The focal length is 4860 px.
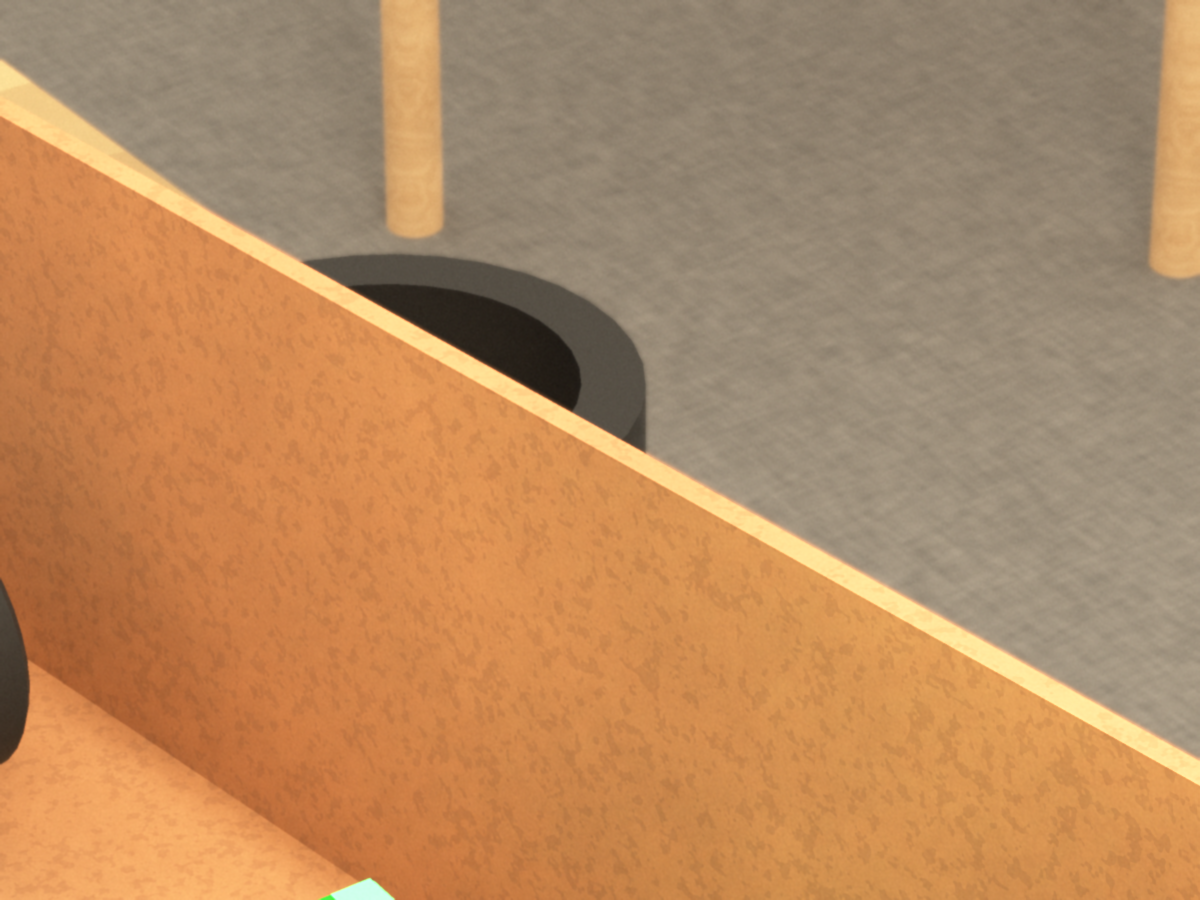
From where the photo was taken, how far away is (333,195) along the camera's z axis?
2462mm

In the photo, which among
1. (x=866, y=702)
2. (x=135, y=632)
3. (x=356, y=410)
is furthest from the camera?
(x=135, y=632)

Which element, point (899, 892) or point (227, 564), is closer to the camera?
point (899, 892)

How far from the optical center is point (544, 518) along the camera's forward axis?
776mm

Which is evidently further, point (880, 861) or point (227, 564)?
point (227, 564)

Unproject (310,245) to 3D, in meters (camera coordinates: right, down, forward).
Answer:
(-0.144, -0.102, 2.417)

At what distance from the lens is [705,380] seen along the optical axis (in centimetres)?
230.4

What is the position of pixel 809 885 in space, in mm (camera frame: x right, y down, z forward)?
(33, 68, 759)

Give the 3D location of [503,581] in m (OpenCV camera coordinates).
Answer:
(-0.016, 0.021, 0.791)

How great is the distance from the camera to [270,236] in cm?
242.5

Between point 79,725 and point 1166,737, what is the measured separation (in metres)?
1.199

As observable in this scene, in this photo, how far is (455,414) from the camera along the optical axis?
78.4cm

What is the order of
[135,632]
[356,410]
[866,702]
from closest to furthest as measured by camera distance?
1. [866,702]
2. [356,410]
3. [135,632]

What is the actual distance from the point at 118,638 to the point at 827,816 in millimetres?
189

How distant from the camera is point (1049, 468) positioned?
7.333ft

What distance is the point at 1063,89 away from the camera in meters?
2.561

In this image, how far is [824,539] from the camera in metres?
2.183

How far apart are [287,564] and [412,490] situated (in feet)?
0.149

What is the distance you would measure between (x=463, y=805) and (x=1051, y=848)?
0.144m

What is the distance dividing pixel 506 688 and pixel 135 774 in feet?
0.365

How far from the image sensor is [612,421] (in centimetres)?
90.6

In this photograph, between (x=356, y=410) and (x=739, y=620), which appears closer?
(x=739, y=620)
